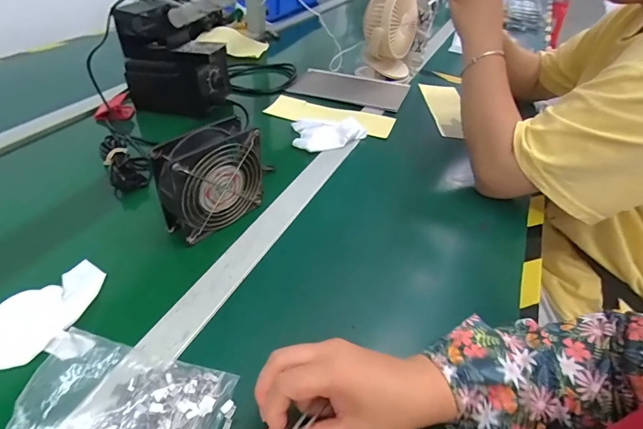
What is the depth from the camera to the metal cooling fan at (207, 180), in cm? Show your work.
Edge pixels: (158, 197), (260, 159)
True span parallel to the image plane ≈ 12.9 cm
Span in the image = √((260 − 158)² + (197 − 159)²) = 109 px
Focal length ≈ 380 px
Depth = focal length × true span ÷ span in the image = 380 × 12.9 ÷ 109 = 45.0 cm
